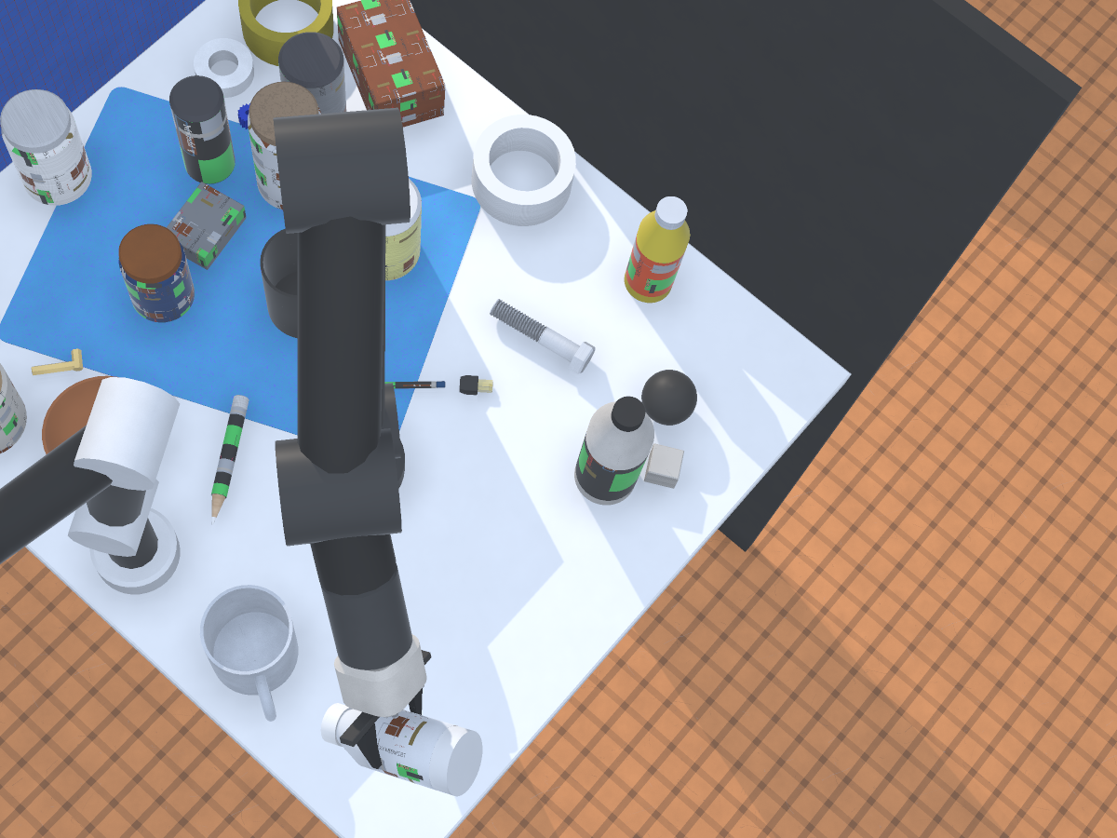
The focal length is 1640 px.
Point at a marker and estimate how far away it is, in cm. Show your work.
Location: (228, 453)
Edges: (212, 524), (241, 395)
Apparent size = √((241 - 212)² + (524 - 395)²) = 132 px
True size ≈ 13.4 cm
Depth = focal length · true size / apparent size = 1640 · 13.4 / 132 = 166.5 cm
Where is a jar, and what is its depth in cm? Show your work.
Location: (155, 273)
Edges: (124, 283), (187, 262)
Apparent size = √((187 - 124)² + (283 - 262)²) = 66 px
True size ≈ 6.3 cm
Depth = focal length · true size / apparent size = 1640 · 6.3 / 66 = 156.5 cm
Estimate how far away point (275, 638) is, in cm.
156.7
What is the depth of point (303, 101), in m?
1.613
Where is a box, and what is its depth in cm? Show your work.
Location: (207, 223)
Edges: (181, 206), (228, 242)
Apparent size = √((228 - 181)² + (242 - 206)²) = 59 px
True size ≈ 6.0 cm
Depth = focal length · true size / apparent size = 1640 · 6.0 / 59 = 166.8 cm
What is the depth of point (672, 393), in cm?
163.9
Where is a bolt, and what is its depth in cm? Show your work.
Location: (545, 336)
Edges: (490, 312), (588, 361)
Apparent size = √((588 - 490)² + (361 - 312)²) = 110 px
True size ≈ 11.6 cm
Depth = focal length · true size / apparent size = 1640 · 11.6 / 110 = 172.9 cm
